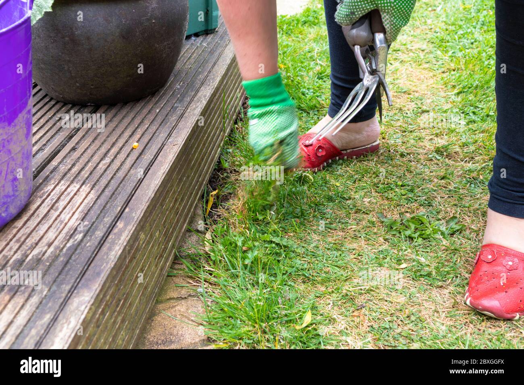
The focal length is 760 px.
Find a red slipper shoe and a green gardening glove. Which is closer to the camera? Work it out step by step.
Red slipper shoe: pixel (328, 152), depth ≈ 182.6 cm
Green gardening glove: pixel (272, 122), depth ≈ 146.8 cm
Compare the depths: 146.8 < 182.6
Answer: green gardening glove
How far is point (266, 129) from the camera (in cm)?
146.8
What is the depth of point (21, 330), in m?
1.208
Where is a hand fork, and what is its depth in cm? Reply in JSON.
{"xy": [366, 71], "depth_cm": 145.3}
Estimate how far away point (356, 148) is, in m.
1.868
